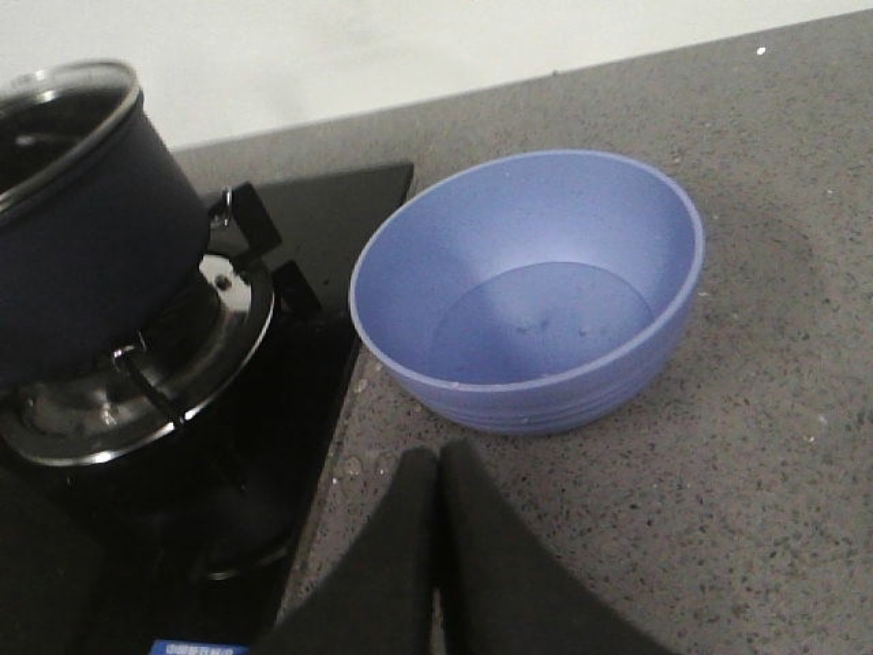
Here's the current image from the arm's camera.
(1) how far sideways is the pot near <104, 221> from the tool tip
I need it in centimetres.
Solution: Left by 14.7 cm
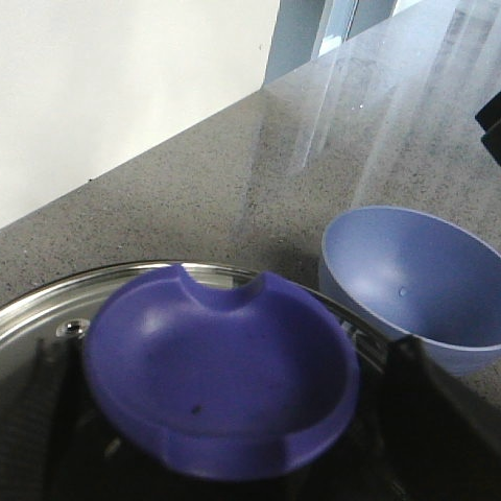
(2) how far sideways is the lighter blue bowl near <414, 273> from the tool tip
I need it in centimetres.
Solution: Right by 15.3 cm
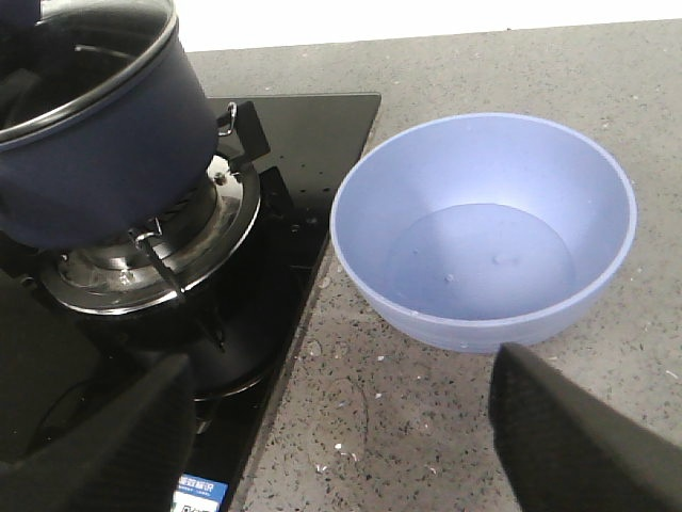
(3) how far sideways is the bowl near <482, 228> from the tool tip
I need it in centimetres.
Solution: Right by 8.9 cm
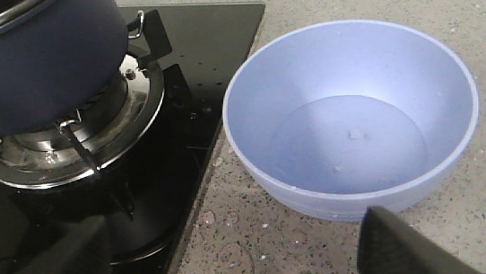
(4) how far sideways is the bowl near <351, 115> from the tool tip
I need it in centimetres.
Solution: Right by 8.9 cm
